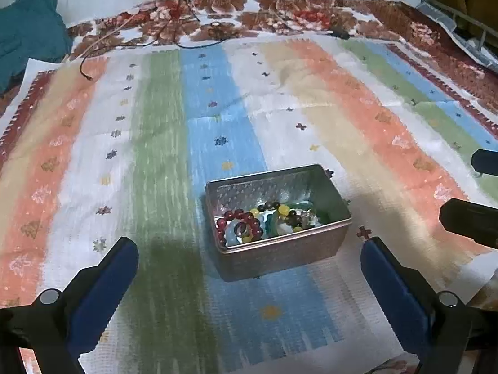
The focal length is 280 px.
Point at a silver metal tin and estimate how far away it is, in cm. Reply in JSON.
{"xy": [280, 254], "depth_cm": 26.9}
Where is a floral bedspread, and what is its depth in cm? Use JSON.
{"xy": [280, 7], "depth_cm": 95.3}
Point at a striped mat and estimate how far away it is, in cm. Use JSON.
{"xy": [163, 155], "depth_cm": 42.7}
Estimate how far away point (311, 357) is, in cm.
20.6
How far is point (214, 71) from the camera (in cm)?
64.4
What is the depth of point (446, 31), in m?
0.94
